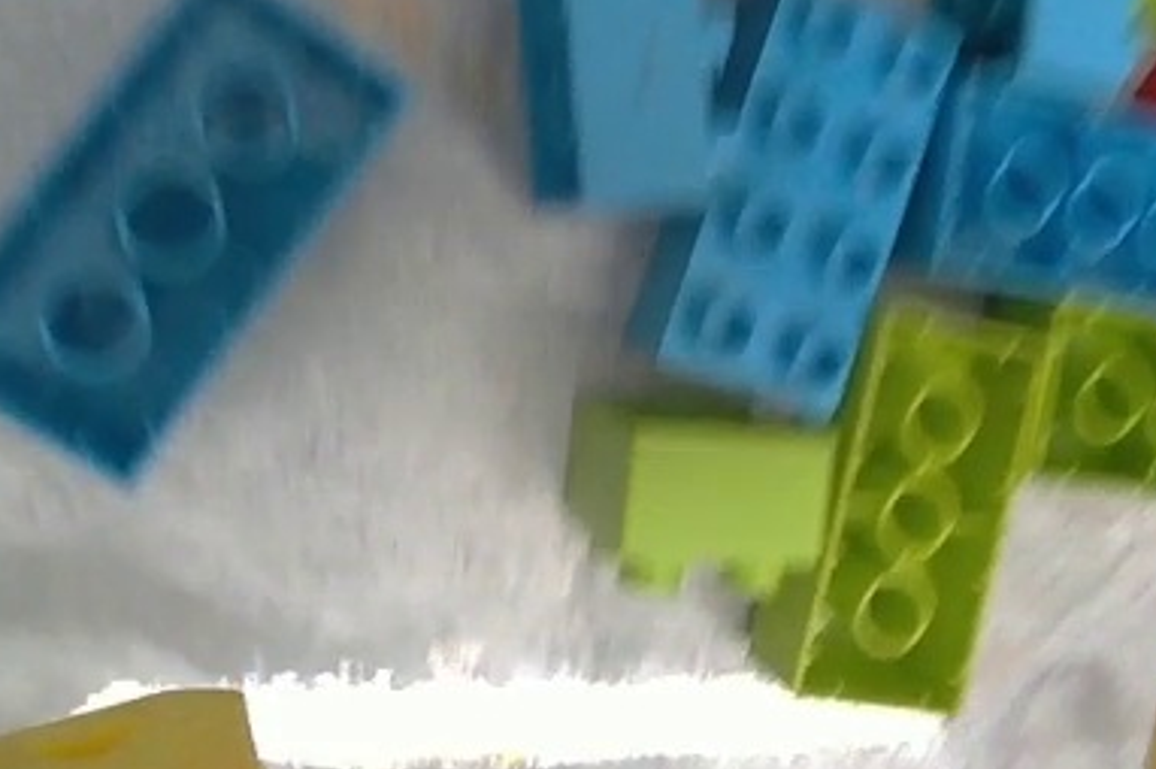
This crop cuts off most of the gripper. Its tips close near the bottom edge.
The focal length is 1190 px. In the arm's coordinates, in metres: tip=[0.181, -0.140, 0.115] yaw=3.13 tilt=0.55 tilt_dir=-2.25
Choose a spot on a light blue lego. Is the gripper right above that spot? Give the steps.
Light blue lego: at (624, 40)
Spot straight below the gripper: (470, 516)
Error right in the image ≈ 0.015 m
Error up in the image ≈ 0.069 m
Image right, in the arm's axes = (cos(yaw), sin(yaw)) = (cos(3.13), sin(3.13)) = (-1.000, 0.012)
Image up, in the arm's axes = (-sin(yaw), cos(yaw)) = (-0.012, -1.000)
Move = error right × image right + error up × image up = 0.015 × (-1.000, 0.012) + 0.069 × (-0.012, -1.000) = (-0.016, -0.069) m
Target = tip + move = (0.181, -0.140) + (-0.016, -0.069) = (0.165, -0.209) m
Length of the move = √((-0.016)² + (-0.069)²) = 0.071 m
Lined up (within 0.02 m)? 0.071 ≥ 0.02, so no
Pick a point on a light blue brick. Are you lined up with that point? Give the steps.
Light blue brick: at (1048, 198)
Spot straight below the gripper: (470, 516)
Error right in the image ≈ 0.091 m
Error up in the image ≈ 0.051 m
Image right, in the arm's axes = (cos(yaw), sin(yaw)) = (cos(3.13), sin(3.13)) = (-1.000, 0.012)
Image up, in the arm's axes = (-sin(yaw), cos(yaw)) = (-0.012, -1.000)
Move = error right × image right + error up × image up = 0.091 × (-1.000, 0.012) + 0.051 × (-0.012, -1.000) = (-0.092, -0.050) m
Target = tip + move = (0.181, -0.140) + (-0.092, -0.050) = (0.089, -0.190) m
Length of the move = √((-0.092)² + (-0.050)²) = 0.105 m
Lined up (within 0.02 m)? 0.105 ≥ 0.02, so no
